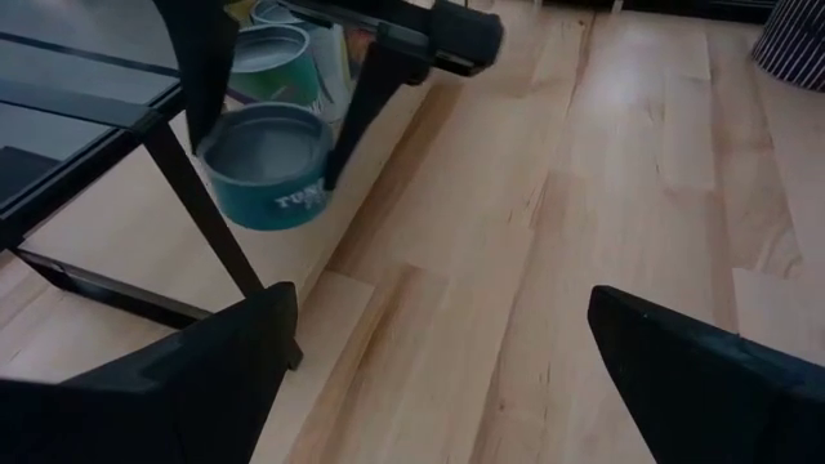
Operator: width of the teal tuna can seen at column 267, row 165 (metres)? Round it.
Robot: 0.05 m
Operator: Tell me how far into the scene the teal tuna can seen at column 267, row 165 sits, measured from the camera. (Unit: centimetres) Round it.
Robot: 20 cm
